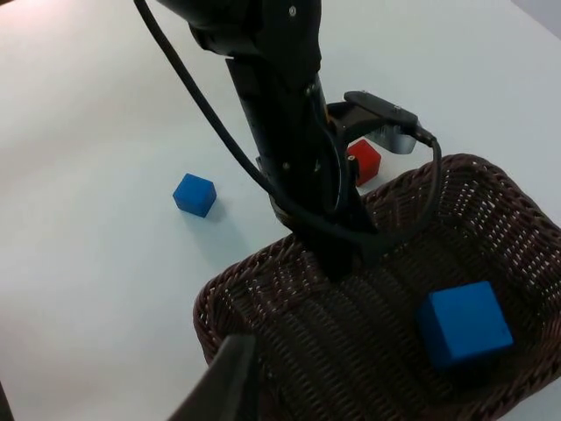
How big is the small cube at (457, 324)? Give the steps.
True span ≈ 6.6 cm
Endpoints: (422, 336), (501, 311)
Span in the image = √((501 − 422)² + (336 − 311)²) = 83 px
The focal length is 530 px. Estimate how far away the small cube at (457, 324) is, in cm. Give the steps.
Distance = focal length × true span ÷ span in the image = 530 × 6.6 ÷ 83 = 42.1 cm
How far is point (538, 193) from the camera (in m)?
0.537
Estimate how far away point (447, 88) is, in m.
0.606
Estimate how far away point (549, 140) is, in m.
0.568
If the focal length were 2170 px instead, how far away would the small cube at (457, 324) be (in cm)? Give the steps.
Distance = focal length × true span ÷ span in the image = 2170 × 6.6 ÷ 83 = 172.6 cm
